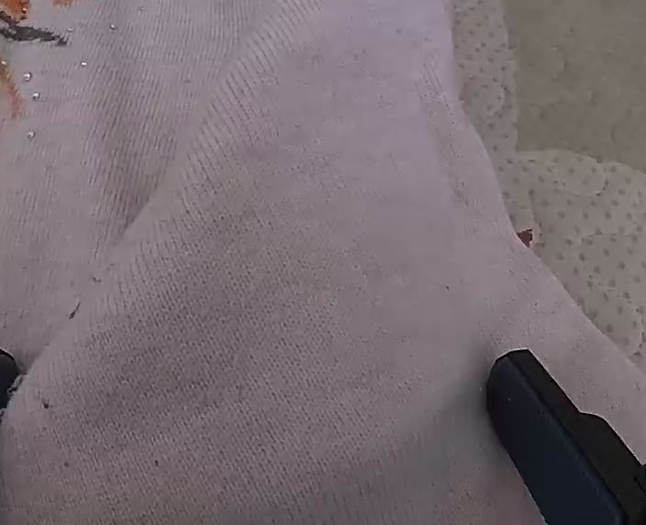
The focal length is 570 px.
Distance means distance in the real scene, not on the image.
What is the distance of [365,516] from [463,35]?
5.51 inches

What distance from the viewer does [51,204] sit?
0.113m

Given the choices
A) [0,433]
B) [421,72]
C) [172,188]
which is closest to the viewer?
[0,433]

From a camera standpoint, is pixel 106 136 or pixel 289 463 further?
pixel 106 136

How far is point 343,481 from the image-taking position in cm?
9.6

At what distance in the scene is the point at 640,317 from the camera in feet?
0.423

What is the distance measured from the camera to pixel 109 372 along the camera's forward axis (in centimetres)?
9.4

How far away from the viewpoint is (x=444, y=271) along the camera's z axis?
4.54 inches

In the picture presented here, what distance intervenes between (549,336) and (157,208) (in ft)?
0.282

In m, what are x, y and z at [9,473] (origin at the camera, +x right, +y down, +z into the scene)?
(-0.054, 0.040, 0.085)

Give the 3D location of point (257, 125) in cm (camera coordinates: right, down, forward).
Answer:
(-1.4, -2.9, 11.6)

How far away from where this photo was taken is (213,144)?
11.3 cm

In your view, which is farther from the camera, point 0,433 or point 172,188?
point 172,188

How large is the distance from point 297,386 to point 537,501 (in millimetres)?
49

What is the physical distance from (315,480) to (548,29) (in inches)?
6.26

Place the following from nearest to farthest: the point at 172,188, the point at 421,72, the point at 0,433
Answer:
1. the point at 0,433
2. the point at 172,188
3. the point at 421,72

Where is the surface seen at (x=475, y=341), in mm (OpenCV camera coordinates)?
(31, 16, 111)

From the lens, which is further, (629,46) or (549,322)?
(629,46)

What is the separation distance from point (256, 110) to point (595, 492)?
9.8 cm

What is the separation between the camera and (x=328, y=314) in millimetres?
107

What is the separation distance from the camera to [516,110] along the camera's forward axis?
154 millimetres

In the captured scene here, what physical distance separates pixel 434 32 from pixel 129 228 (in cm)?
9.3

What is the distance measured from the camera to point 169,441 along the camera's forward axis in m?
0.093
